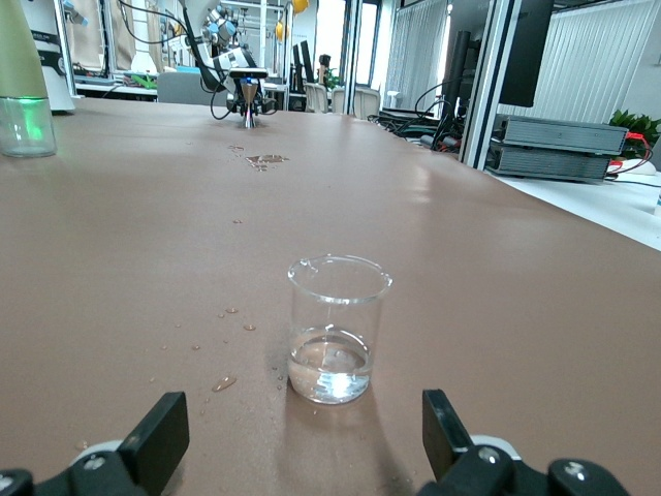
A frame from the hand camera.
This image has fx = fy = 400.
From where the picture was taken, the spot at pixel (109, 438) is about 17 cm away.
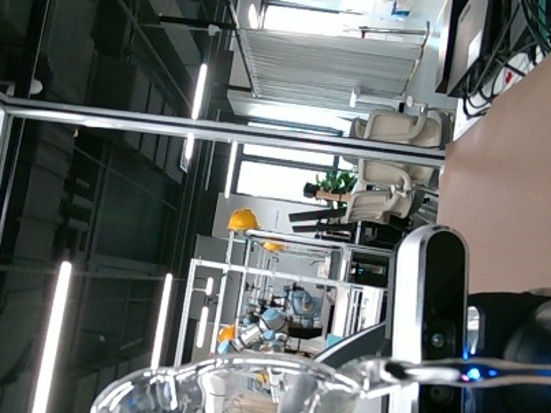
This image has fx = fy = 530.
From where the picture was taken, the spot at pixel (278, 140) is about 134 cm away.
